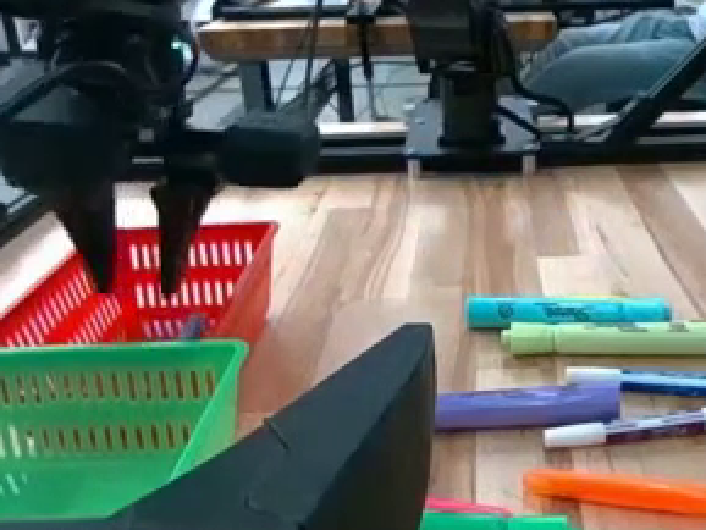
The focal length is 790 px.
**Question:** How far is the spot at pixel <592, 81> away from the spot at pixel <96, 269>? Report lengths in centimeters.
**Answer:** ~153 cm.

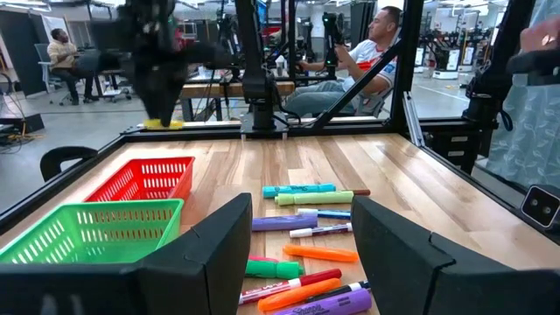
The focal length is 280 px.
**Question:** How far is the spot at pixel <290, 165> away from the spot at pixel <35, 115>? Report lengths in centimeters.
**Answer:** ~440 cm.

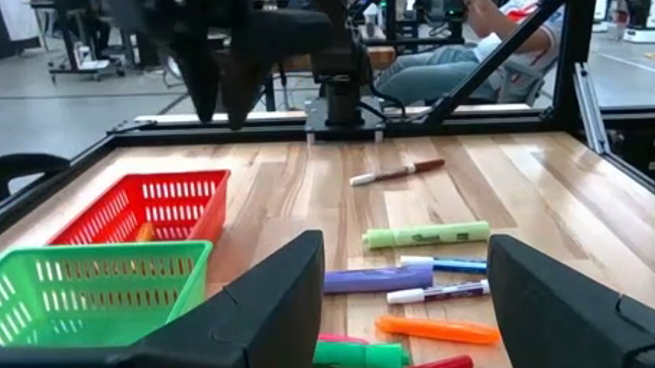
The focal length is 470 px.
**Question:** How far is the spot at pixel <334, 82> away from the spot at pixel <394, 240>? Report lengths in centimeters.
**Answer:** ~36 cm.

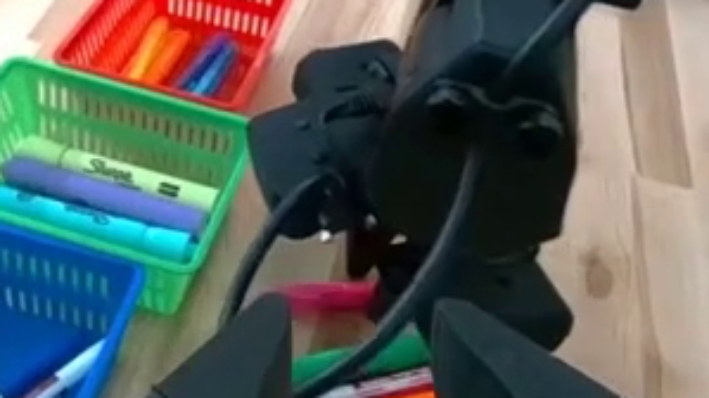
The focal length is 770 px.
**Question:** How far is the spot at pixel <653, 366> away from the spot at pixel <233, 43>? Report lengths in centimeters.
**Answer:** ~33 cm.

